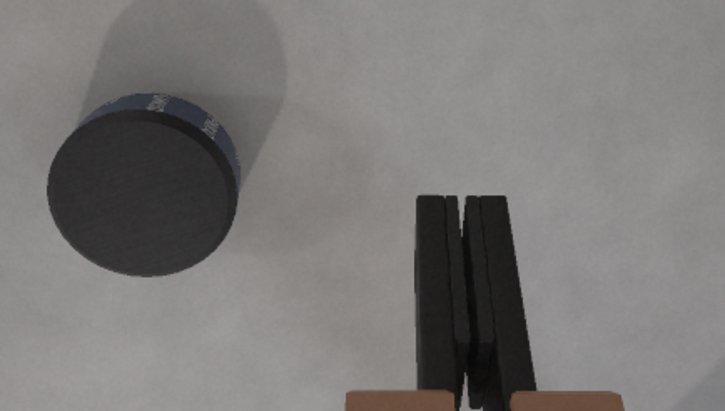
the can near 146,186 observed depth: 321 mm
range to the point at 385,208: 377 mm
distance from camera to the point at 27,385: 401 mm
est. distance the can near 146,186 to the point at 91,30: 78 mm
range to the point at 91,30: 322 mm
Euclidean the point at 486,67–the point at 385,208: 93 mm
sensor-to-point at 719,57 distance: 359 mm
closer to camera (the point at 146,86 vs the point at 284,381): The point at 146,86
